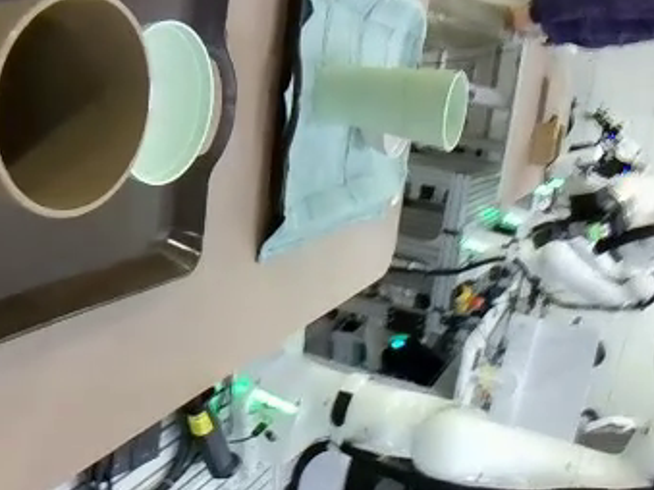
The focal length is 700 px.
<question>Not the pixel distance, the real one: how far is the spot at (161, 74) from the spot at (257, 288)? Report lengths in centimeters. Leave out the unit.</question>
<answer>33.0</answer>
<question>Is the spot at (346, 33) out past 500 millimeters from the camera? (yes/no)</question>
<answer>Yes.</answer>
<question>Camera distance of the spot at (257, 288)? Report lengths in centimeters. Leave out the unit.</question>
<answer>77.3</answer>
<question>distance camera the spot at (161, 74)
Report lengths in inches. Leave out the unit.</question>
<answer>19.6</answer>
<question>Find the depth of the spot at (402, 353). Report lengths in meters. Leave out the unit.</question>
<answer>3.402</answer>
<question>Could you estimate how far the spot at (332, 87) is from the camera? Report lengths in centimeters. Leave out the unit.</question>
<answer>76.7</answer>
